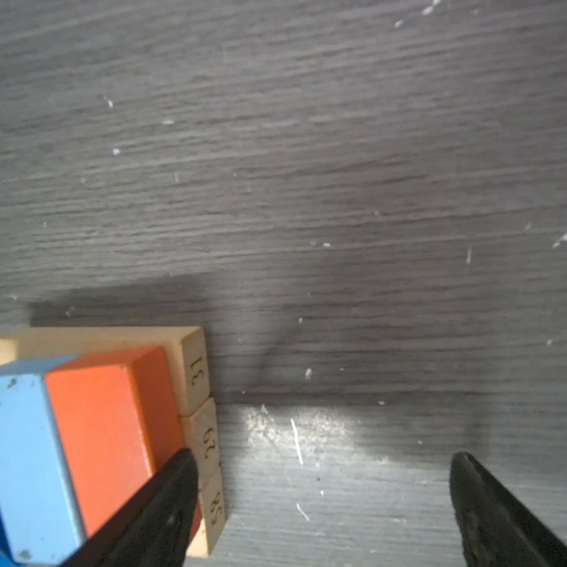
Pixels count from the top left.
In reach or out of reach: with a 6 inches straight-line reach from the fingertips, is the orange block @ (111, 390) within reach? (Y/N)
Y
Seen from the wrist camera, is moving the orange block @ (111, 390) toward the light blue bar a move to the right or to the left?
left
